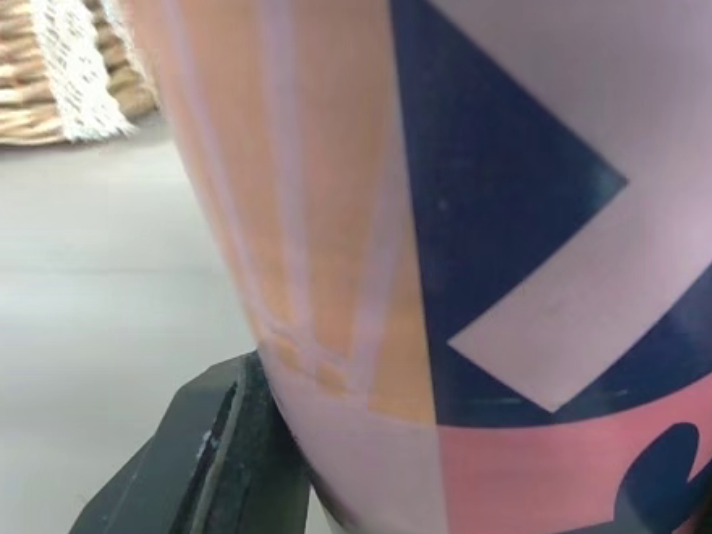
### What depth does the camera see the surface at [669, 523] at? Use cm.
6.3 centimeters

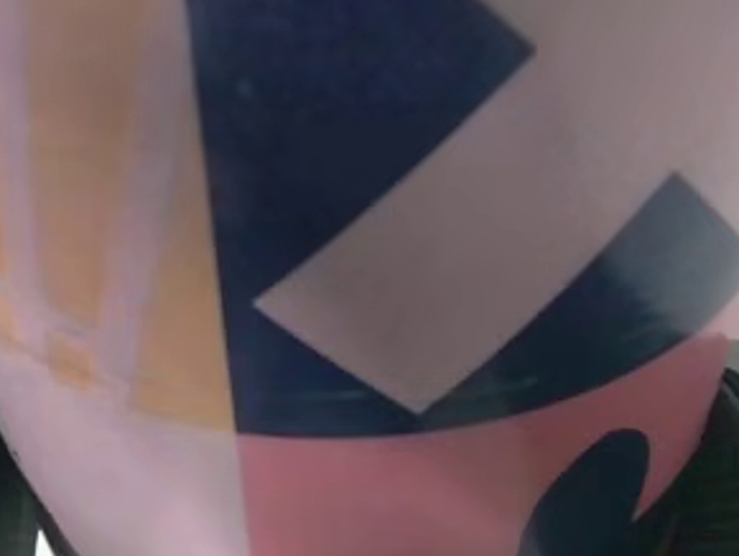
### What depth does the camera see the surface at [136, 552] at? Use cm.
6.1 centimeters

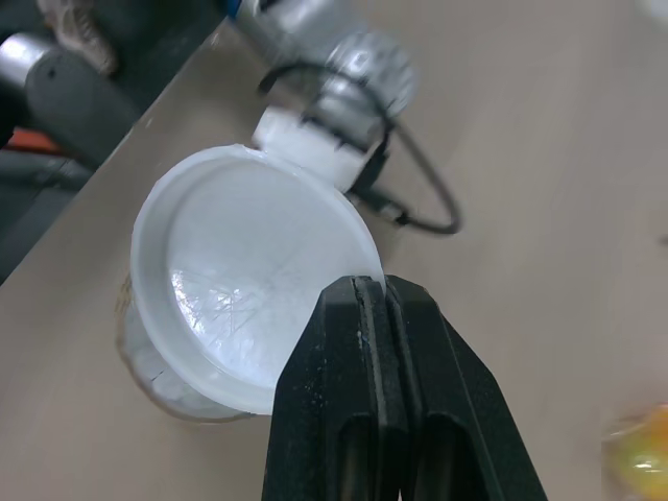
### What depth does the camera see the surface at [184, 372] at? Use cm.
11.4 centimeters

